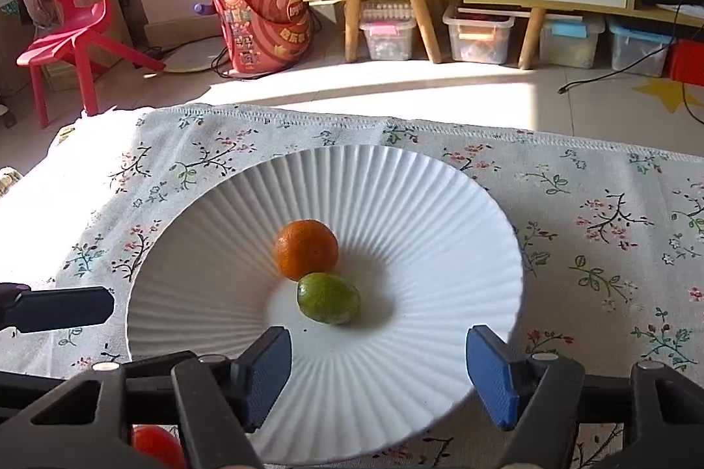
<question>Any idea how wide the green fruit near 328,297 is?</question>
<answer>34 millimeters.</answer>
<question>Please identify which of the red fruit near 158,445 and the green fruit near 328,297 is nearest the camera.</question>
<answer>The red fruit.</answer>
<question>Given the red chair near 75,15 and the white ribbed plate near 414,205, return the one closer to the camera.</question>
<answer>The white ribbed plate.</answer>
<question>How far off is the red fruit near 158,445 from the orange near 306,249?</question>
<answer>132 millimeters.</answer>
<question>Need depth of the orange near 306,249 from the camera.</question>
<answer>267 millimeters.</answer>
